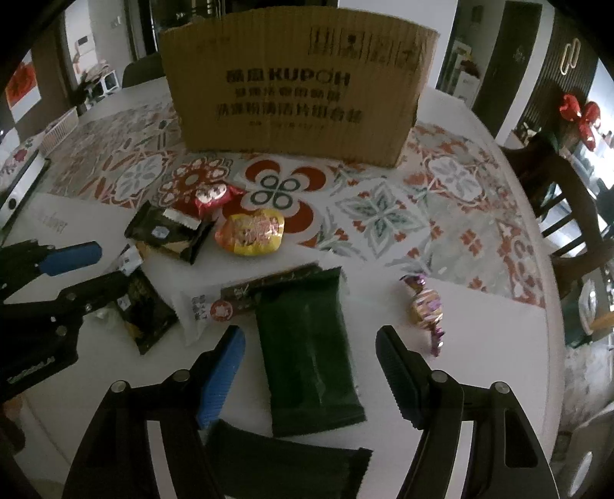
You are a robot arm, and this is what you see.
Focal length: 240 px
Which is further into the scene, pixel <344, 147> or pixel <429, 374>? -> pixel <344, 147>
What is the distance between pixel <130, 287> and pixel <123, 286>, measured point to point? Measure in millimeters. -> ~17 mm
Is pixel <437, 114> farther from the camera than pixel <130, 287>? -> yes
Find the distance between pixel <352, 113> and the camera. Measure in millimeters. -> ~167 mm
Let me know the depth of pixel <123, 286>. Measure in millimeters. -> ~119 mm
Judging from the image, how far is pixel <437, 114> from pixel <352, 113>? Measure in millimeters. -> ~291 mm
